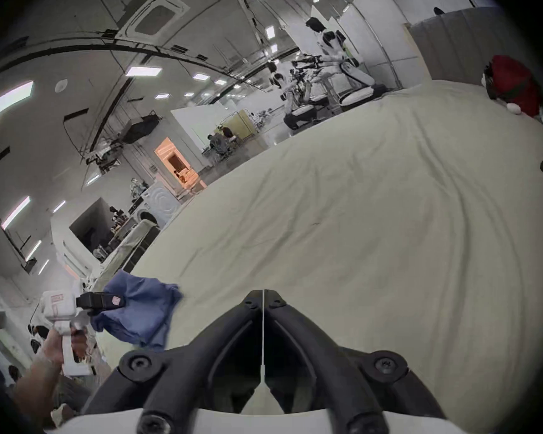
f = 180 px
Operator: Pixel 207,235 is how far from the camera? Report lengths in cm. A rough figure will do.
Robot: ~51 centimeters.
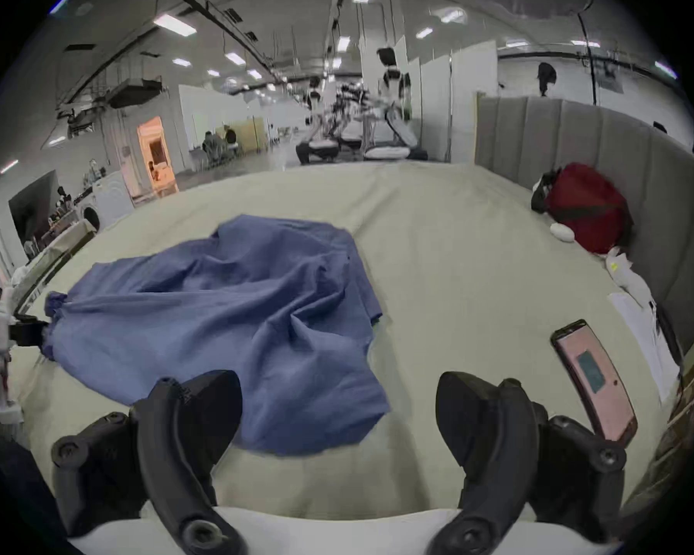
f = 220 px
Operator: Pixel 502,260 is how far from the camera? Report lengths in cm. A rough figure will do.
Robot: ~26 centimeters.
